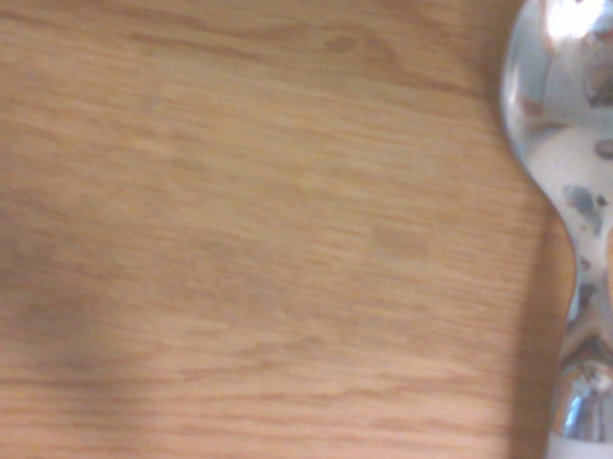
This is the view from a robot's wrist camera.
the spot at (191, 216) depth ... 0.173 m
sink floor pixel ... can't see any sink floor
